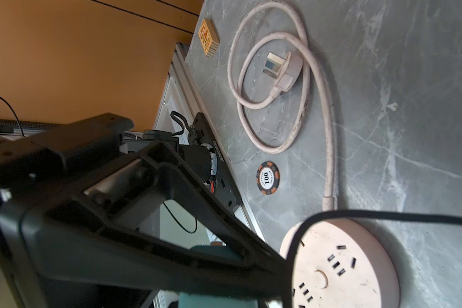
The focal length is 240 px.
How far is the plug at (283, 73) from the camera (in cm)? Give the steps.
Real size ~ 3.8 cm
Edges: (263, 67), (296, 78)
Apparent size = sqrt((296 - 263)**2 + (78 - 67)**2) = 35 px
Depth = focal length * real size / apparent size = 240 * 3.8 / 35 = 26.1 cm
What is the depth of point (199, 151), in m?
0.400
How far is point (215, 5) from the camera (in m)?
0.412
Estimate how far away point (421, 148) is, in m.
0.175
